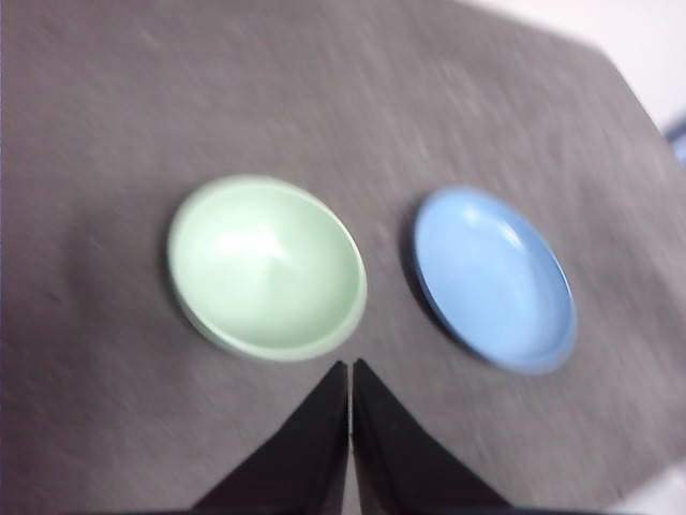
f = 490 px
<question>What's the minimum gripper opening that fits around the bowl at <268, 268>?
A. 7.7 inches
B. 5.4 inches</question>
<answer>B</answer>
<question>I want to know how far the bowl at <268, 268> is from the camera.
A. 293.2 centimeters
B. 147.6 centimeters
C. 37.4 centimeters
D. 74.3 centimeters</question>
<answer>C</answer>
